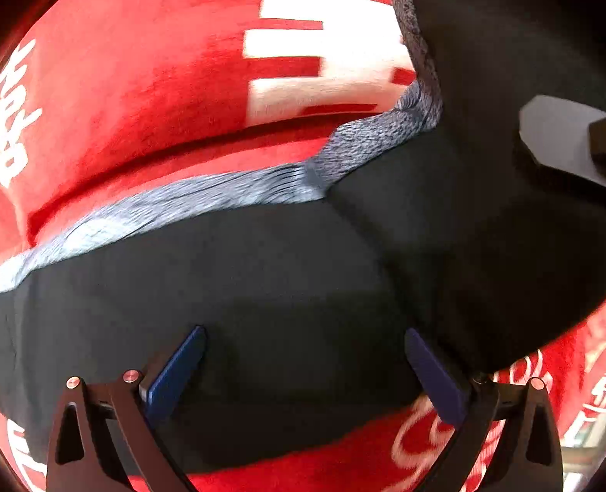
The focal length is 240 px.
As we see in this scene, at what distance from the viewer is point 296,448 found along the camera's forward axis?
9.9 centimetres

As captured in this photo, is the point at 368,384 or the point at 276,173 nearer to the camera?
the point at 368,384

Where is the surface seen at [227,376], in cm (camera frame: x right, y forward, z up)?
(-4.4, 11.8, -7.4)

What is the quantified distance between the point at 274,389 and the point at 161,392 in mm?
69

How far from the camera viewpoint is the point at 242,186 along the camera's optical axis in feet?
0.624

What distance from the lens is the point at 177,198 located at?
0.183 metres

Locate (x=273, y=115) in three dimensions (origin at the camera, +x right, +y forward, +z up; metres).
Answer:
(-0.035, 0.249, 0.153)

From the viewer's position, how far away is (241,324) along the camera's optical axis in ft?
0.441

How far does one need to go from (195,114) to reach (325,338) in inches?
9.48

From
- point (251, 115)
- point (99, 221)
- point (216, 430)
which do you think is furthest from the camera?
point (251, 115)

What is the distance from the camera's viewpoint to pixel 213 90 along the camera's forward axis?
0.189 metres

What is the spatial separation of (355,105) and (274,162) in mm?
131

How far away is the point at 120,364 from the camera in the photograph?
0.376 feet

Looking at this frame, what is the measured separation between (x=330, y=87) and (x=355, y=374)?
27.7 cm

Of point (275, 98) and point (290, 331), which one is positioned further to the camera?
point (275, 98)

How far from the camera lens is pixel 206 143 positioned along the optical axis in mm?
275

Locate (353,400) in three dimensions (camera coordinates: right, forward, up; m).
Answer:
(0.029, 0.113, -0.087)

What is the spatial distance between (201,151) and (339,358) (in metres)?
0.277

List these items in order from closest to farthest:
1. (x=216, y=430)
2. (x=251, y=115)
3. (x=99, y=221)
(x=216, y=430) → (x=99, y=221) → (x=251, y=115)

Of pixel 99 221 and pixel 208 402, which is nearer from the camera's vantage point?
pixel 208 402

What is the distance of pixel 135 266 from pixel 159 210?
5.3 centimetres

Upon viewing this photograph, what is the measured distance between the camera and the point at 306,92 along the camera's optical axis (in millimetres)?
227

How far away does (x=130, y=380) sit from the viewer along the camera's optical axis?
0.060 metres
